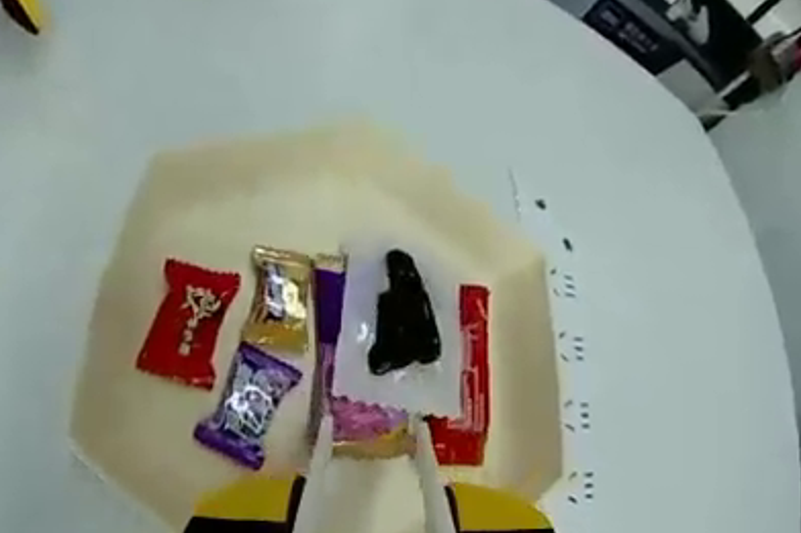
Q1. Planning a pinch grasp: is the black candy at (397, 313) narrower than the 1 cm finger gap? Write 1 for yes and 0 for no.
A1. 0

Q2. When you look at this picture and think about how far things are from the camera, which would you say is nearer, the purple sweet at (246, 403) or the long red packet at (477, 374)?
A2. The purple sweet

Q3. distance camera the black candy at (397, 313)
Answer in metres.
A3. About 0.173 m

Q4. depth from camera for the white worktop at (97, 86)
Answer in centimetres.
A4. About 19.2 cm

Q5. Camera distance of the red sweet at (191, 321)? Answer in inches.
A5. About 5.9 in

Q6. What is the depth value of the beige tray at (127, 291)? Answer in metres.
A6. About 0.147 m

